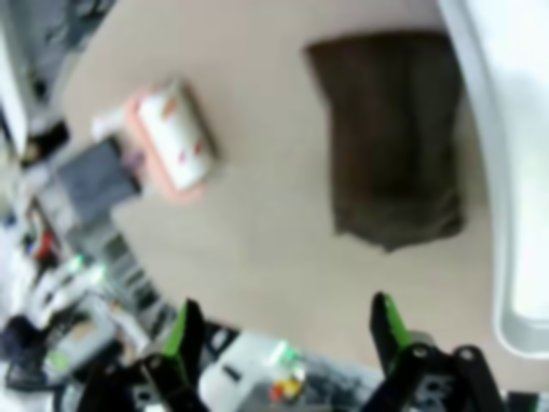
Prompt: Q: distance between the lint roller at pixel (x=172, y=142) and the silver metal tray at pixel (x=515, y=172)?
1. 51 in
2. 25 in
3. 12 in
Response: 3

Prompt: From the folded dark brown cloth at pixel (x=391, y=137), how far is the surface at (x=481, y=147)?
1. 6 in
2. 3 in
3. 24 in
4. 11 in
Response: 2

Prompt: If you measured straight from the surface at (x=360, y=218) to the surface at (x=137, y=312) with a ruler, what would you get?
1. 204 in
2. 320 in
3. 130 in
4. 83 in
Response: 4

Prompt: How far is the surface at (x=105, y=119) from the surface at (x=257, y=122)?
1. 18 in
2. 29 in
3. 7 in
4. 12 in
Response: 3

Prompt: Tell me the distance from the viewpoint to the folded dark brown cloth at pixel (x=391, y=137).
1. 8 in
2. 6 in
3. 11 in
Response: 1

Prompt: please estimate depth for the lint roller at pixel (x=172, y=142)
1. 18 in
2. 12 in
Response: 2

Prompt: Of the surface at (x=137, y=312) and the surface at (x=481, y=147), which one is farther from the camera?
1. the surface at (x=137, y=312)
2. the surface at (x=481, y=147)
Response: 1

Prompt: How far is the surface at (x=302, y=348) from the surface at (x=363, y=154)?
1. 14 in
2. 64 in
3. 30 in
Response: 1

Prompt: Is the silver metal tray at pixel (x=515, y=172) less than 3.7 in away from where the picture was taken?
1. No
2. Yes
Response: 1

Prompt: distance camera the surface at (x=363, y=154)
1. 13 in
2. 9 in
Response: 2

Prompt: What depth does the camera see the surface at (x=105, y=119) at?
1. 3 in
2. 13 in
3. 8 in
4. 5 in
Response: 2

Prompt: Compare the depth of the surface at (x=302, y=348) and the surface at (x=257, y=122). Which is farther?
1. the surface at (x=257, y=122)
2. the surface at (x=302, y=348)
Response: 2

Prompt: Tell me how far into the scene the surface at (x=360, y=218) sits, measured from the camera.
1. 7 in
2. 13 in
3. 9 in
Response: 3

